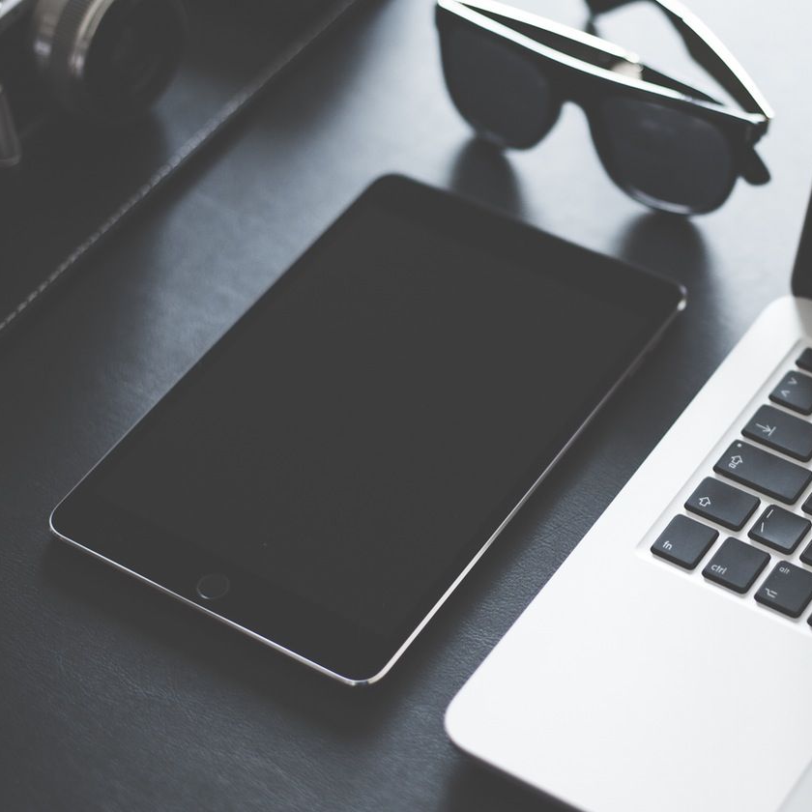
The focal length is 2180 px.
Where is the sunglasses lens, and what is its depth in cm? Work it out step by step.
Location: (665, 155)
Endpoints: (594, 116), (732, 190)
Span in pixels = √((732 − 594)² + (190 − 116)²) = 157 px
Actual span ≈ 5.7 cm
Distance from the camera = focal length × actual span ÷ span in pixels = 2180 × 5.7 ÷ 157 = 79.1 cm
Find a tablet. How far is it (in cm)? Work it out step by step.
Location: (368, 424)
Endpoints: (154, 585), (612, 258)
Span in pixels = √((612 − 154)² + (585 − 258)²) = 563 px
Actual span ≈ 18.8 cm
Distance from the camera = focal length × actual span ÷ span in pixels = 2180 × 18.8 ÷ 563 = 72.8 cm
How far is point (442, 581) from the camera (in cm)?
69.3
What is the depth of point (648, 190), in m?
0.803
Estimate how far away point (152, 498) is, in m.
0.711
